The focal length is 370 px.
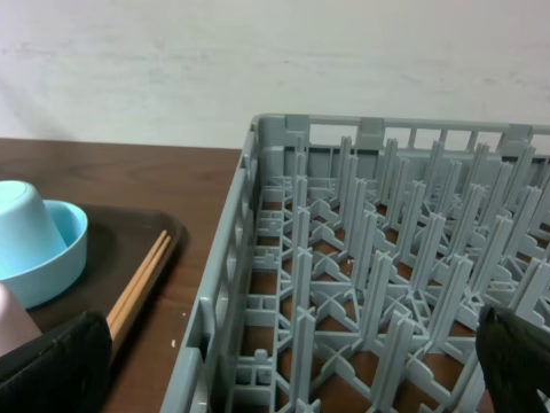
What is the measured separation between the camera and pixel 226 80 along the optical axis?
0.537m

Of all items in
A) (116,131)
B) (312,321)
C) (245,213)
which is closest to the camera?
(312,321)

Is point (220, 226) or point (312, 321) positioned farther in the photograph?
point (220, 226)

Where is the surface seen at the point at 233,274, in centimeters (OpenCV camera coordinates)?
(-2.6, 4.3, 23.7)

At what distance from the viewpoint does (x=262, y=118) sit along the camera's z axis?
0.435 meters

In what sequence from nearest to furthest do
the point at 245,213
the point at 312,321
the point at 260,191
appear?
the point at 312,321 → the point at 245,213 → the point at 260,191

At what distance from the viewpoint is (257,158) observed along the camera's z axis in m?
0.399

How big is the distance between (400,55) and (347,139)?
0.582 feet

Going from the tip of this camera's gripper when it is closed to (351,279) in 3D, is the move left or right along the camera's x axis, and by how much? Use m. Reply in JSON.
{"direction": "right", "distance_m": 0.062}

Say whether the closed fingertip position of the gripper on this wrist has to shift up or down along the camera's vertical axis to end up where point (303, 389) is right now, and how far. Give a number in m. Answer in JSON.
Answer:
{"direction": "down", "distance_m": 0.075}

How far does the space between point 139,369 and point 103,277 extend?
0.353ft

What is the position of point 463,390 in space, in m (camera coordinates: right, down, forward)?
(0.113, 0.110, 0.218)

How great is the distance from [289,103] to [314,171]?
0.478 feet

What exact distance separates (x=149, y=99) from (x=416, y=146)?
40.0 cm

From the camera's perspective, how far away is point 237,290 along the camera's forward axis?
26.4cm

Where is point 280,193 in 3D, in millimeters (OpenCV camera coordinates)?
(7, -15, 434)

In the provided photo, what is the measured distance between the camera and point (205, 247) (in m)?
0.388

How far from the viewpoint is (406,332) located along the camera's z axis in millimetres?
193

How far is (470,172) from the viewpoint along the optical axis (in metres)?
0.414

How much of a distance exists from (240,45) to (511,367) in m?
0.512

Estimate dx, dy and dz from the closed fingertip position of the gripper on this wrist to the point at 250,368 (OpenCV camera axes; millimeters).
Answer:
(-18, 72, 149)

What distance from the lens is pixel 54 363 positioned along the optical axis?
0.261 feet

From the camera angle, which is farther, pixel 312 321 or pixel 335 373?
pixel 335 373

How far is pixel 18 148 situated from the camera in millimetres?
588

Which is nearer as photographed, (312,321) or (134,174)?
(312,321)

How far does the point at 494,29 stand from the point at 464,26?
0.125ft

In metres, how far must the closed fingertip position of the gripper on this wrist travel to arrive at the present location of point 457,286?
0.188
